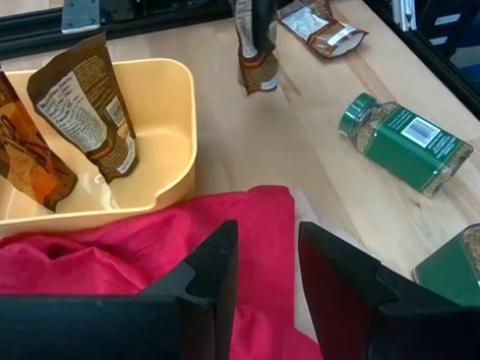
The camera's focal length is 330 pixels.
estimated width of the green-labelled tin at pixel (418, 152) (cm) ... 5.4
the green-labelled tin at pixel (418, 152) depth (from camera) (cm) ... 28.1
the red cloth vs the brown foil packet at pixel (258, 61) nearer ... red cloth
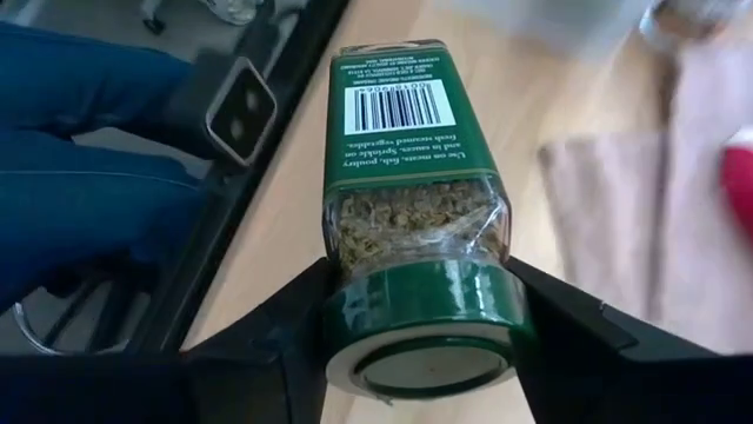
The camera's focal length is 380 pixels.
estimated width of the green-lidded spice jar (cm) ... 4.0
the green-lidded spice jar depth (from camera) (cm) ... 6.4
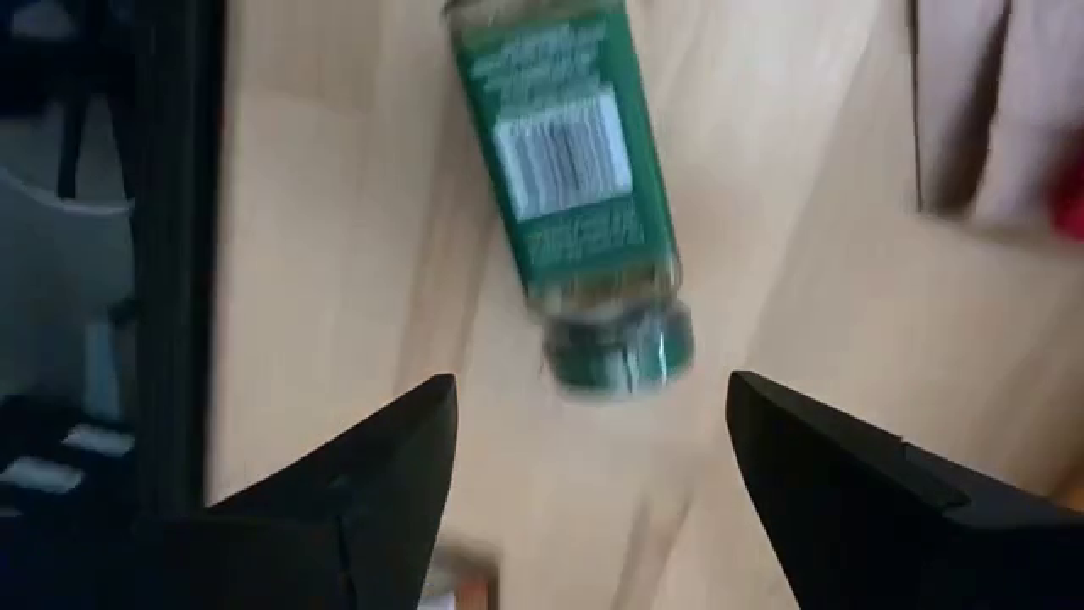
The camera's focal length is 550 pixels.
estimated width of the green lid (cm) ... 2.2
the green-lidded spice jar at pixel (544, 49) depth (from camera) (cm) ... 12.5
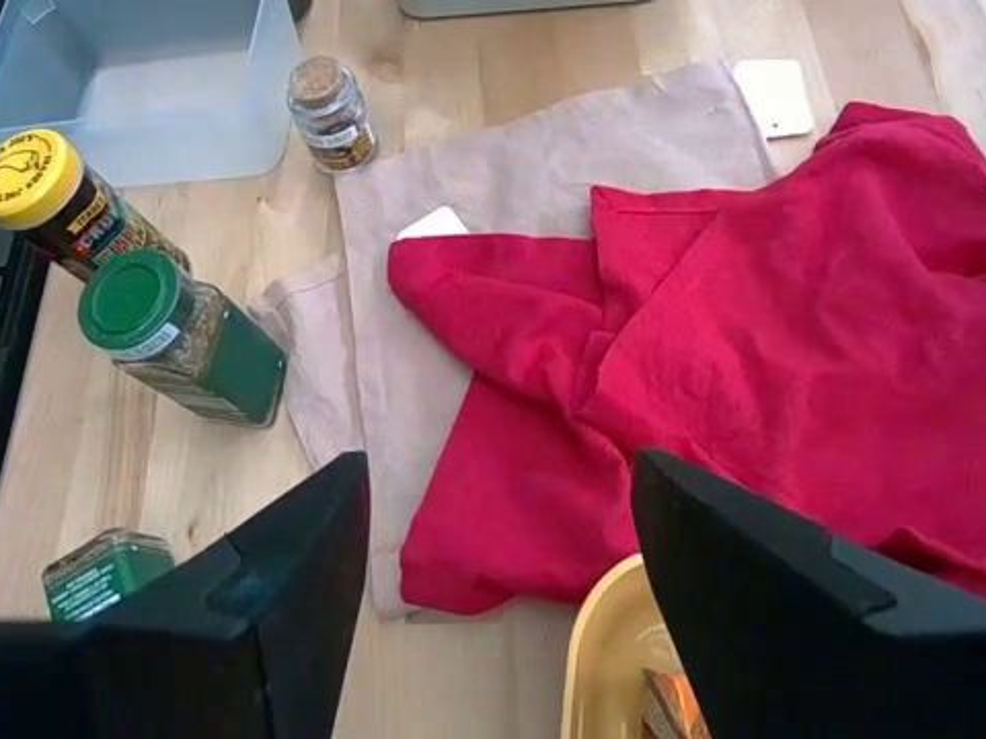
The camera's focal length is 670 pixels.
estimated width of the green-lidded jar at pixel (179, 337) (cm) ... 5.0
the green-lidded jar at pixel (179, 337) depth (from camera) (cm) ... 26.7
